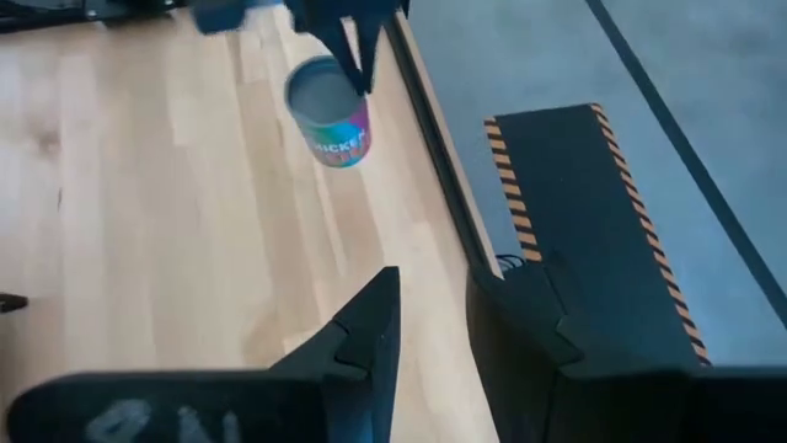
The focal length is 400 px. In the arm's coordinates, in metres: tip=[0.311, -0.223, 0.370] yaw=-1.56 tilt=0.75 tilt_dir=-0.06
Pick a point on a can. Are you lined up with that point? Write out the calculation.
Can: pixel (326, 105)
Spot straight below the gripper: (383, 360)
Error right in the image ≈ -0.057 m
Error up in the image ≈ 0.182 m
Image right, in the arm's axes = (cos(yaw), sin(yaw)) = (cos(-1.56), sin(-1.56)) = (0.011, -1.000)
Image up, in the arm's axes = (-sin(yaw), cos(yaw)) = (1.000, 0.011)
Move = error right · image right + error up · image up = -0.057 · (0.011, -1.000) + 0.182 · (1.000, 0.011) = (0.181, 0.059) m
Target = tip + move = (0.311, -0.223) + (0.181, 0.059) = (0.492, -0.164) m
Distance to move = √(0.181² + 0.059²) = 0.190 m
Lined up (within 0.02 m)? 0.190 ≥ 0.02, so no
